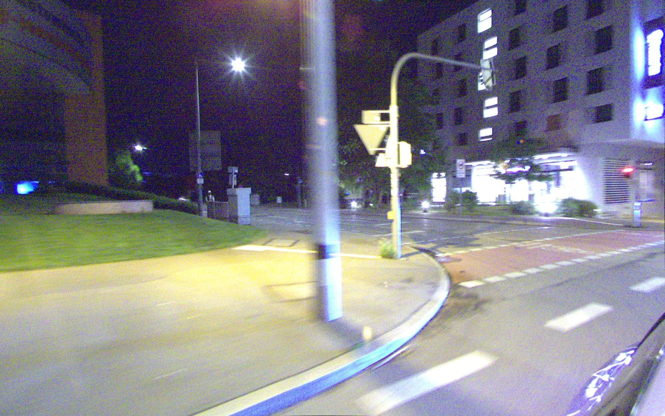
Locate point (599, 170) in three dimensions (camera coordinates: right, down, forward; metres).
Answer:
(20.95, -2.52, 26.51)

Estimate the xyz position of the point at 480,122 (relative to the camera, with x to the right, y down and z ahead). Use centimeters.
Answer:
(1568, -799, 3530)

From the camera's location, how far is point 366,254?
901cm

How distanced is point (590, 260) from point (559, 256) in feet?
2.13

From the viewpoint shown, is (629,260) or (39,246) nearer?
(39,246)

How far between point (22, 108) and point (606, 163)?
58115 mm

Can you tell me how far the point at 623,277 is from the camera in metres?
6.62

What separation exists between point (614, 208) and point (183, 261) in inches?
1296

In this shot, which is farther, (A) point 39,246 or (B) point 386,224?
(B) point 386,224

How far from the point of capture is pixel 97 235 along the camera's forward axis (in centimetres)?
861

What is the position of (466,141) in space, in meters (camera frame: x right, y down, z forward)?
(15.00, -6.51, 37.37)

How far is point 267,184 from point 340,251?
41.5 meters

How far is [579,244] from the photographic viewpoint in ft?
35.0

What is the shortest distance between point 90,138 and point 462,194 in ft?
116

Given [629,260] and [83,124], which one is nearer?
[629,260]

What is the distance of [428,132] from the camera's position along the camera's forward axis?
1047 inches

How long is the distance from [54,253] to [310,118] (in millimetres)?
6635

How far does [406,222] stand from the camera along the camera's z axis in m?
19.2

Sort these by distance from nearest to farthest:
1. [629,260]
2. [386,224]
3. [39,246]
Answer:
[39,246] → [629,260] → [386,224]

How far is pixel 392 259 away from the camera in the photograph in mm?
8421

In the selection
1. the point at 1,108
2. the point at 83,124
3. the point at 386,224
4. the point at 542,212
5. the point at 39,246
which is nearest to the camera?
the point at 39,246

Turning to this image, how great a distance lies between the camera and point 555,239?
1189 cm

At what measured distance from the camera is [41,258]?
6.87 m
